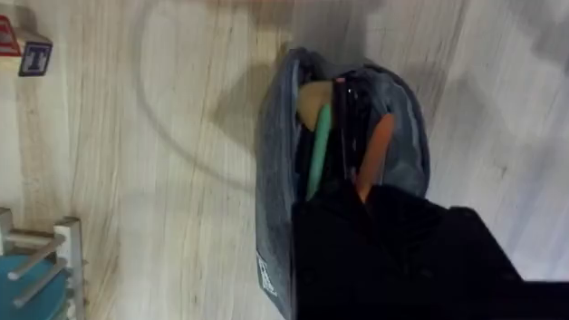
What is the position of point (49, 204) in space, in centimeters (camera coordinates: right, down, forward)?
(-22.7, 4.3, 31.7)

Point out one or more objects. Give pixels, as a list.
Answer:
- orange pen (374, 153)

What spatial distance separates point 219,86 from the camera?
28.3 cm

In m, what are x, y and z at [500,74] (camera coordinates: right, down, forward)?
(0.180, -0.071, 0.277)

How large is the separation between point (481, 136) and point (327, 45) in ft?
0.516

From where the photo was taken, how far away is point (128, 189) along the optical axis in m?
0.311

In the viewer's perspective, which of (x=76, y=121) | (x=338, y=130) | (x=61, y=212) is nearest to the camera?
(x=338, y=130)

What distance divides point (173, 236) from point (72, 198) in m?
0.101

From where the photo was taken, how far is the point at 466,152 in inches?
11.64

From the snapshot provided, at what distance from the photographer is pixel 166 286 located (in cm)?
34.1

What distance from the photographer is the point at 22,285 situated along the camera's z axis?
28.7cm

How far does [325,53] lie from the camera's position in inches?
10.80

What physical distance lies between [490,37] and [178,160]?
0.931 feet

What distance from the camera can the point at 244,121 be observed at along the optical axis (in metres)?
0.292

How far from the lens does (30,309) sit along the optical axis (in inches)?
10.59

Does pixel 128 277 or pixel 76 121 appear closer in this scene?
pixel 76 121

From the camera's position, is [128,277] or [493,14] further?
[128,277]

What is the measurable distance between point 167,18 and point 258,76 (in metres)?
0.086
